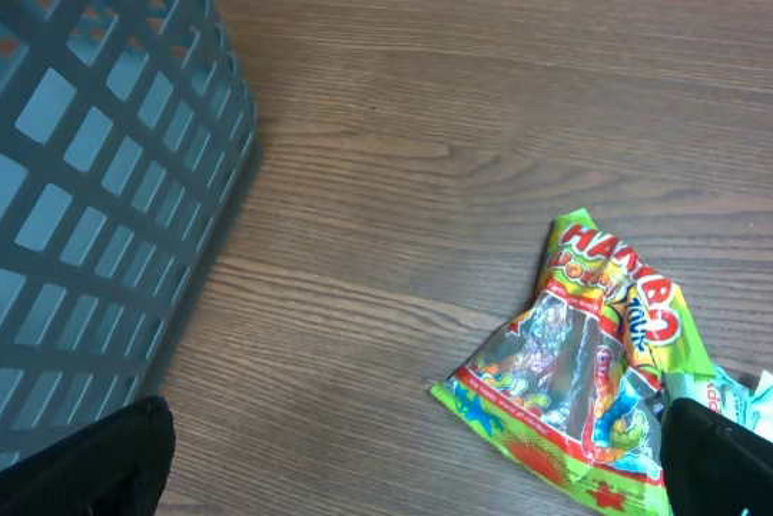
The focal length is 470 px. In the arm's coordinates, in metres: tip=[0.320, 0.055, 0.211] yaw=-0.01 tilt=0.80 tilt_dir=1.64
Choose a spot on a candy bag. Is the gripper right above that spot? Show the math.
Candy bag: at (554, 392)
Where the gripper would land: (435, 423)
Gap right in the picture: about 0.070 m
Gap up in the picture: about 0.018 m
Picture right, in the arm's axes = (cos(yaw), sin(yaw)) = (cos(-0.01), sin(-0.01)) = (1.000, -0.010)
Picture up, in the arm's axes = (-sin(yaw), cos(yaw)) = (0.010, 1.000)
Move = gap right * picture right + gap up * picture up = 0.070 * (1.000, -0.010) + 0.018 * (0.010, 1.000) = (0.070, 0.017) m
Goal = tip + move = (0.320, 0.055) + (0.070, 0.017) = (0.390, 0.072) m
Length of the move = sqrt(0.070^2 + 0.017^2) = 0.072 m
Lined up (within 0.02 m)? 0.072 >= 0.02, so no
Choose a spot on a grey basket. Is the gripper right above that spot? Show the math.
Grey basket: at (105, 152)
Where the gripper would land: (435, 423)
Gap right in the picture: about -0.141 m
Gap up in the picture: about 0.112 m
Picture right, in the arm's axes = (cos(yaw), sin(yaw)) = (cos(-0.01), sin(-0.01)) = (1.000, -0.010)
Picture up, in the arm's axes = (-sin(yaw), cos(yaw)) = (0.010, 1.000)
Move = gap right * picture right + gap up * picture up = -0.141 * (1.000, -0.010) + 0.112 * (0.010, 1.000) = (-0.140, 0.113) m
Goal = tip + move = (0.320, 0.055) + (-0.140, 0.113) = (0.180, 0.168) m
Length of the move = sqrt((-0.140)^2 + 0.113^2) = 0.180 m
Lined up (within 0.02 m)? 0.180 >= 0.02, so no
